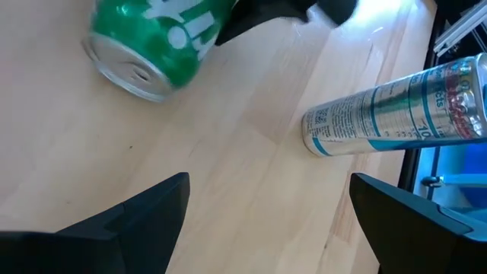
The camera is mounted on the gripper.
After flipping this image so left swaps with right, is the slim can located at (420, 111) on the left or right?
Left
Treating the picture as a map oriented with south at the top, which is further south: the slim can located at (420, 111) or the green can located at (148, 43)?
The green can
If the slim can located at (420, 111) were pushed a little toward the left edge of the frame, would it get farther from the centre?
No
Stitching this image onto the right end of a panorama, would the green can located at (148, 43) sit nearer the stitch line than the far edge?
Yes
